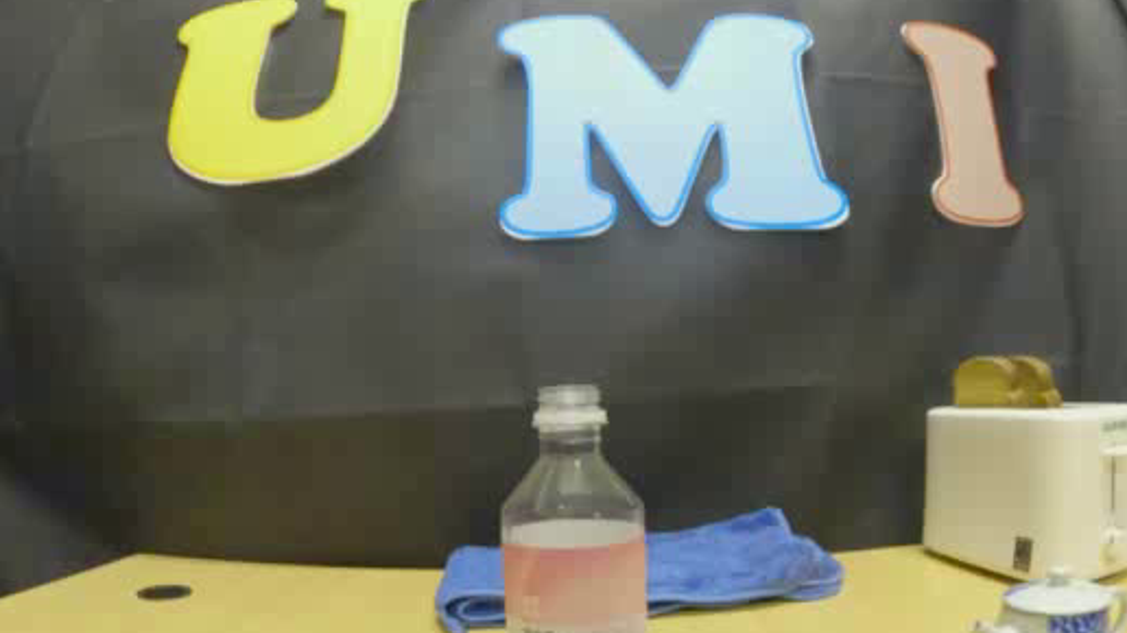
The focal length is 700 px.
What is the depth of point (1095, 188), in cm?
73.7
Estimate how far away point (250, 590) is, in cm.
66.3
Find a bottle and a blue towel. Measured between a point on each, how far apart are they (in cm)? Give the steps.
Bottle: at (568, 524), depth ~ 28.9 cm
Blue towel: at (724, 564), depth ~ 62.6 cm
Offset across the image ~ 18.3 cm
Depth offset = 62.6 - 28.9 = 33.7 cm
Total distance = sqrt(offset across the image**2 + depth offset**2) = sqrt(18.3**2 + 33.7**2) = 38.3 cm
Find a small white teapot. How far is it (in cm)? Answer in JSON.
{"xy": [1064, 618], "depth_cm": 27.7}
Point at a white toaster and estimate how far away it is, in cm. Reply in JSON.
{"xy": [1036, 470], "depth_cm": 52.0}
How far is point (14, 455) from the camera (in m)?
0.724
